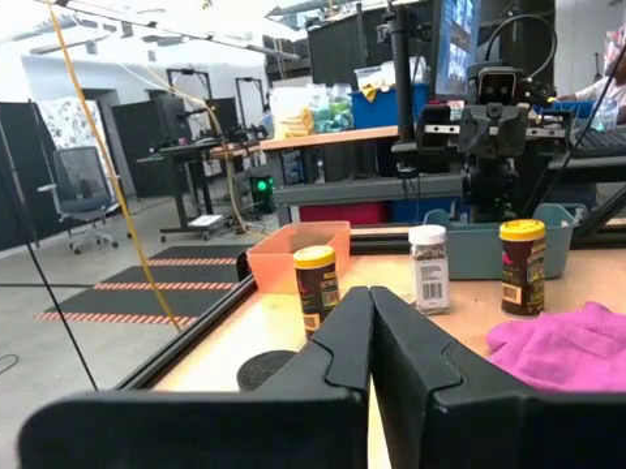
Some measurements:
[request] how far the spot at (185, 117) from the spot at (191, 317)
Give it in m.
[reply] 2.73 metres
[request] From the camera, how far is the spot at (56, 362)? Give it in m.
[reply] 2.34 metres
[request] What's the z-distance of the spot at (185, 117) from the camera? Give it in m.
[reply] 4.65 metres
[request] camera to the spot at (359, 339) distance pls
Give it in m.
[reply] 0.08 metres
[request] depth of the spot at (115, 73) relative to the spot at (316, 34), how much more
Give it in m.
[reply] 2.59 metres
[request] Which is further into the scene, the spot at (191, 317) or the spot at (201, 352)?
[reply] The spot at (191, 317)
[request] how far is the spot at (56, 362) from the spot at (359, 339) in real life
Give it in m.
[reply] 2.76 metres
